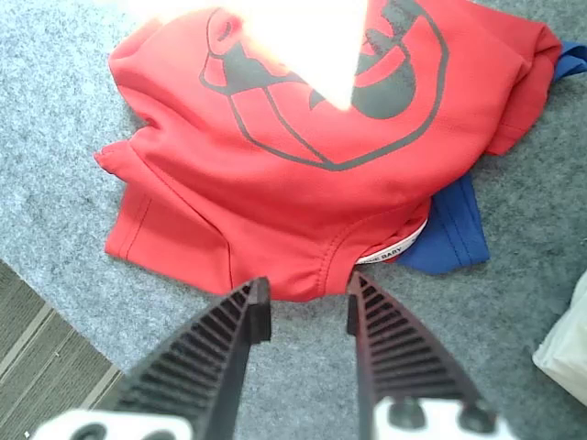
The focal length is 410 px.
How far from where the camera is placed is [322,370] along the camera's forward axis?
270 millimetres

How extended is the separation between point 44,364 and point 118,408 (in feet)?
3.872

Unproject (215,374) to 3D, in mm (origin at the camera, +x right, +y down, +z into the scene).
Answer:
(-16, 33, 89)

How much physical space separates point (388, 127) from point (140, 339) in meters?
0.215

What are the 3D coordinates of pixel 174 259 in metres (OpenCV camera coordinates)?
(-0.078, 0.026, 0.276)

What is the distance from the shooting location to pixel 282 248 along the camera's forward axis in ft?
0.801

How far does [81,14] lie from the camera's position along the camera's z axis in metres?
0.294

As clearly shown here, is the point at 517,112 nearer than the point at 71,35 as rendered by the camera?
Yes

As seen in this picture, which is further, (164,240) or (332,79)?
(164,240)

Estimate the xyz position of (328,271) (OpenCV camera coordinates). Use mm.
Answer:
(22, 30, 241)

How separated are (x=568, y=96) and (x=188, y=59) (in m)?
0.223

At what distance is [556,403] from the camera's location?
24.9 cm

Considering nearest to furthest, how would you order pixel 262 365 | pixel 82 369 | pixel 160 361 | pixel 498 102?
pixel 160 361 < pixel 498 102 < pixel 262 365 < pixel 82 369

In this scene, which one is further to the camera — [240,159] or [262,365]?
[262,365]

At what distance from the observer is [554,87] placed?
0.813 ft

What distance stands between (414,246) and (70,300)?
238 millimetres

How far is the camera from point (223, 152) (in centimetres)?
22.2

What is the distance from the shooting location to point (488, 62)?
0.694 feet

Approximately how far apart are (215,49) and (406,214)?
0.137 metres

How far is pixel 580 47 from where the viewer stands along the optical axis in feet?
0.738

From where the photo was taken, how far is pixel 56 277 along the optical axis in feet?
0.968

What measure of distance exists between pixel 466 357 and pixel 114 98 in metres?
0.289

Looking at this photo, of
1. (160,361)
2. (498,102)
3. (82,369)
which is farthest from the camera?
(82,369)
